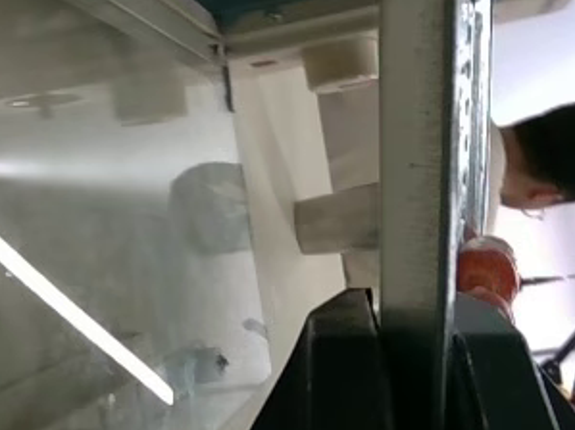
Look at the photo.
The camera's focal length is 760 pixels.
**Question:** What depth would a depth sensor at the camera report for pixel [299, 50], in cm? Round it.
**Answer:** 38

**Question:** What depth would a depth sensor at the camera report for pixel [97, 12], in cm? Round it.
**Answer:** 26

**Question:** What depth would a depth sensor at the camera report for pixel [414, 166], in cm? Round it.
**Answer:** 7

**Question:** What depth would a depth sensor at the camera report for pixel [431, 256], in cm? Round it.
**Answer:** 7

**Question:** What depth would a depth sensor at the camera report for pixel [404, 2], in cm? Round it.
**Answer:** 7

